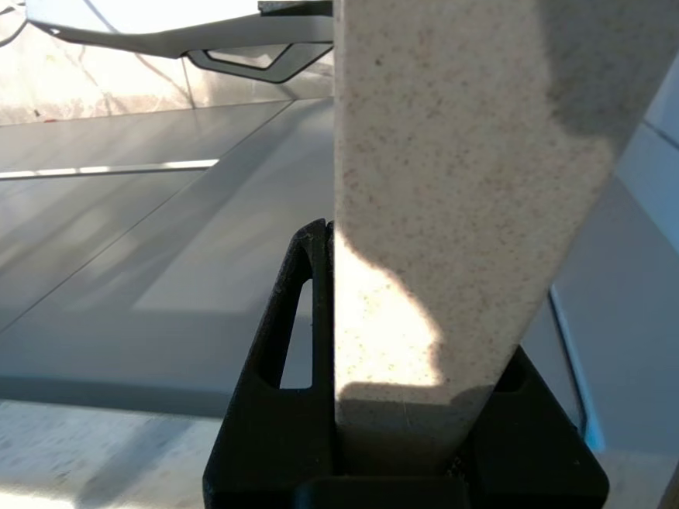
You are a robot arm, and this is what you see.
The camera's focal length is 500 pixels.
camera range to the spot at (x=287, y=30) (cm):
67.6
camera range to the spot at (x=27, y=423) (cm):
19.5
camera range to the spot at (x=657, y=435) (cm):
19.4
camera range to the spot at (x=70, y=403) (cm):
23.5
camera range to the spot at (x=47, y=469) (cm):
17.3
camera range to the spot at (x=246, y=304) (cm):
30.2
